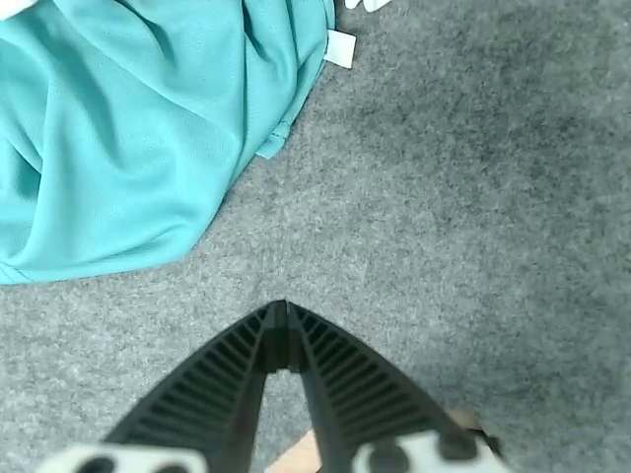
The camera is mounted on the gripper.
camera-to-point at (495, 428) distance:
9.5 inches
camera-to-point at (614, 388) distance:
9.2 inches
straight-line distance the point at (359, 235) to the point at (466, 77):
3.2 inches
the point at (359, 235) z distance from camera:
8.3 inches
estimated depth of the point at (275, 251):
8.4 inches
